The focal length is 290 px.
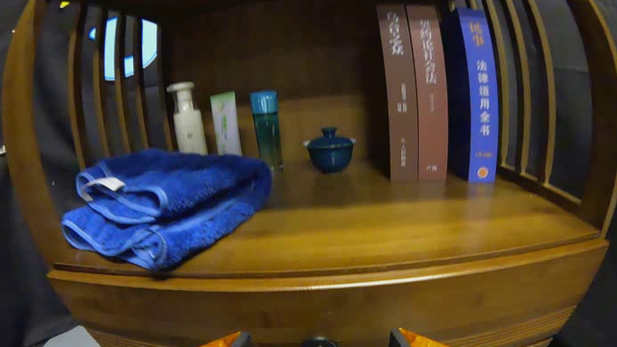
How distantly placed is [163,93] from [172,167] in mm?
272

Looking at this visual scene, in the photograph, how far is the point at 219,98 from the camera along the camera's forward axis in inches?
16.11

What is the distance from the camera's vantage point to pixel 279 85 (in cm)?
48.1

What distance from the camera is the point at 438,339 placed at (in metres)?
0.164

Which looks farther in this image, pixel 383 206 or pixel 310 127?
pixel 310 127

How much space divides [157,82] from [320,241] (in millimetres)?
441

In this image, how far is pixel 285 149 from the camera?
1.670 feet

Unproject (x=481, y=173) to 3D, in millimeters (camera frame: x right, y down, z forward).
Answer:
(215, -8, 319)

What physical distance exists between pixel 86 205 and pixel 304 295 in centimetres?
24.6

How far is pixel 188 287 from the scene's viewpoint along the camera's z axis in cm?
16.7

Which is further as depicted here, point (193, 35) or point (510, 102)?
point (193, 35)

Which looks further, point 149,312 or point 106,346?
point 106,346

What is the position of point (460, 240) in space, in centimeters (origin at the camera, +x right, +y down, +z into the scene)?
(11.1, 5.3, 18.5)

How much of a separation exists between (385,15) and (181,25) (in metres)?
0.382

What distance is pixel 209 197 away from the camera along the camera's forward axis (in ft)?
0.790

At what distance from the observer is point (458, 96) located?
320 mm

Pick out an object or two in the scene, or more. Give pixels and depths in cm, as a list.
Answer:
- folded blue towel (162, 203): 19.8 cm
- wooden countertop (367, 230): 22.1 cm

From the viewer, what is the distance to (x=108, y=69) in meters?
0.306
